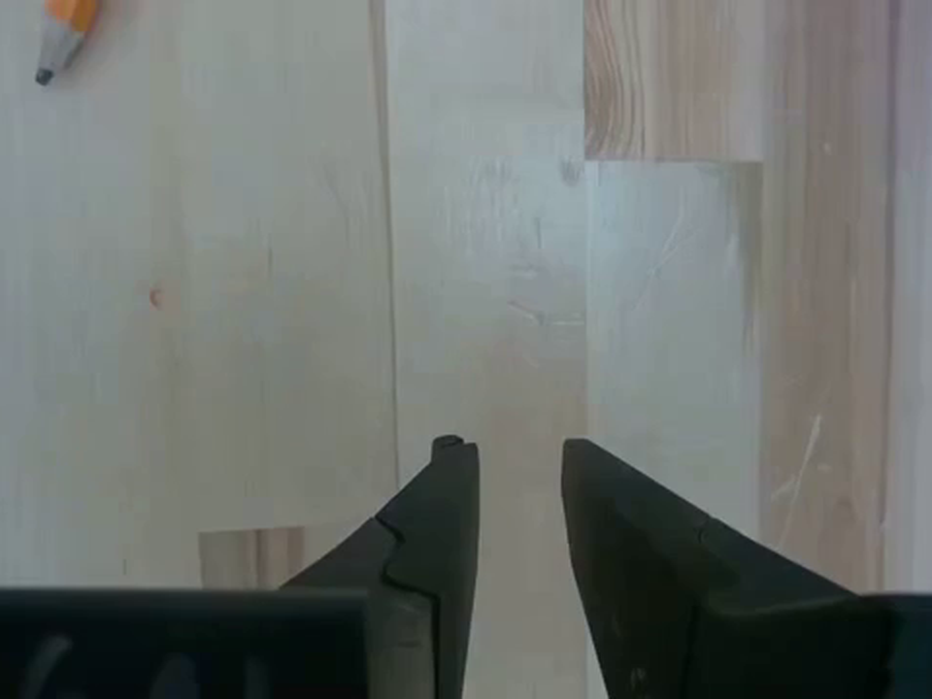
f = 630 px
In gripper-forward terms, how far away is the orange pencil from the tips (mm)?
42 mm in the pointing direction.
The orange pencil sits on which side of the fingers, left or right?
I'm going with left.
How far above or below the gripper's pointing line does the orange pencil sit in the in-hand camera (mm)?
A correction of 67 mm up.
